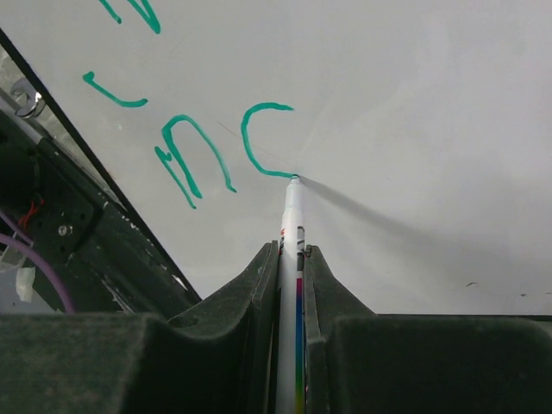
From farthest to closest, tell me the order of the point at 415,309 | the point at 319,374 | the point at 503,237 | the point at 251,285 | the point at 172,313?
the point at 172,313, the point at 415,309, the point at 503,237, the point at 251,285, the point at 319,374

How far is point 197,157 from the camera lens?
0.652 feet

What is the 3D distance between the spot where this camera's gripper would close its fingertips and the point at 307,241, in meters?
0.074

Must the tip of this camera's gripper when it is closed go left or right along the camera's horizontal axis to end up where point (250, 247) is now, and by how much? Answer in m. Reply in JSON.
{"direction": "left", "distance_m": 0.022}

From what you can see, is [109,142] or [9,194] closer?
[109,142]

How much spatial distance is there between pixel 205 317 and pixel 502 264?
18.5 cm

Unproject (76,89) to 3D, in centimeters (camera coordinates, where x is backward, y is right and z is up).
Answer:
(-18.6, -9.5, 5.6)

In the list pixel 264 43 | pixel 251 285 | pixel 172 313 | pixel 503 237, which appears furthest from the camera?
pixel 172 313

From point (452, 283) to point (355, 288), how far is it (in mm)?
60

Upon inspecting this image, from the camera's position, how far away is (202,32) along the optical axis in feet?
0.498

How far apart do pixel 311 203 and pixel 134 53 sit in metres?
0.109

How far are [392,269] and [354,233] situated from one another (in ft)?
0.123

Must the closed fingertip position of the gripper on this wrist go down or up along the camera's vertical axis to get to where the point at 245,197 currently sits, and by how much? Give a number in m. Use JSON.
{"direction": "up", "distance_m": 0.024}

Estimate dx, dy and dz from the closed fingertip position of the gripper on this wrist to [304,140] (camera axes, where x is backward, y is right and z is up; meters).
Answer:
(-0.026, 0.007, 0.050)

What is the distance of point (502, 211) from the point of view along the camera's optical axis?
0.176m

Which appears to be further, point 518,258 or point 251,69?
point 518,258

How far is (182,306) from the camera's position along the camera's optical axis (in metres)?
0.340

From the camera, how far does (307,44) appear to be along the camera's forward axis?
14.5 cm

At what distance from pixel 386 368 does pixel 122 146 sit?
20.2cm

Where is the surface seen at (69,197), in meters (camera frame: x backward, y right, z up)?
(-0.387, -0.204, 0.010)

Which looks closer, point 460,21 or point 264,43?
point 460,21

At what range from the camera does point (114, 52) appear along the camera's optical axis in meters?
0.167

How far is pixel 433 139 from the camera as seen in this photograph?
0.521 ft

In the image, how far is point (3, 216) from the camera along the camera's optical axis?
16.26 inches

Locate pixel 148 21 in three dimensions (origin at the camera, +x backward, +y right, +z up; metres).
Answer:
(-0.154, -0.051, 0.075)

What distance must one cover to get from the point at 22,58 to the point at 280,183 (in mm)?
132

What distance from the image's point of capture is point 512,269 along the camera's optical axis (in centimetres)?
20.0
